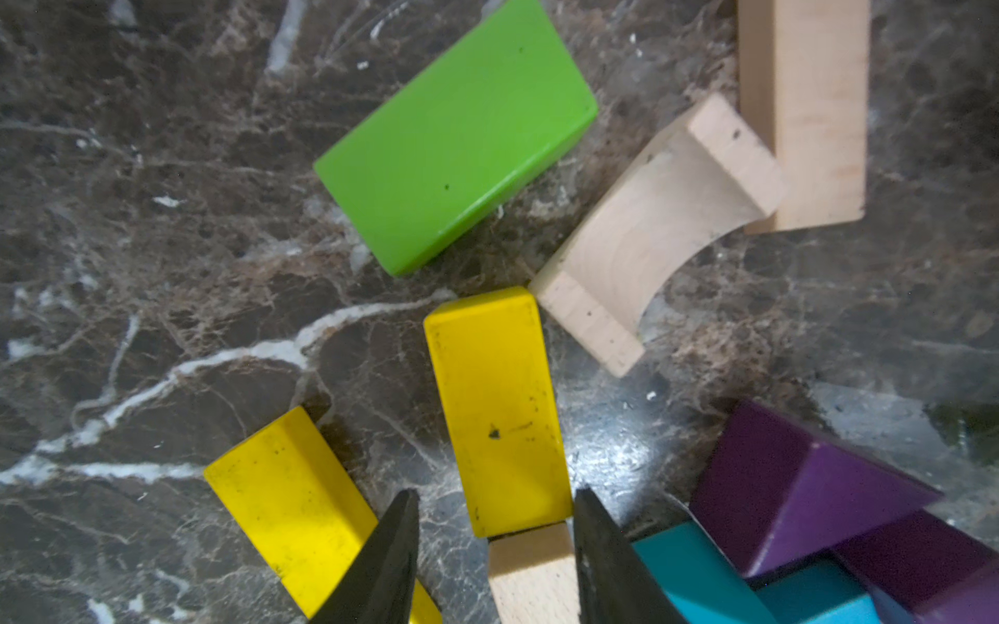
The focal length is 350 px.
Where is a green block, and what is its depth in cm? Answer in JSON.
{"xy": [497, 109], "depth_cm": 7.7}
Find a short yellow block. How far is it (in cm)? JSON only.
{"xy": [484, 332], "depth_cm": 8.6}
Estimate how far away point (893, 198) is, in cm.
11.0
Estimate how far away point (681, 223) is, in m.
0.097
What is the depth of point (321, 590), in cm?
11.1
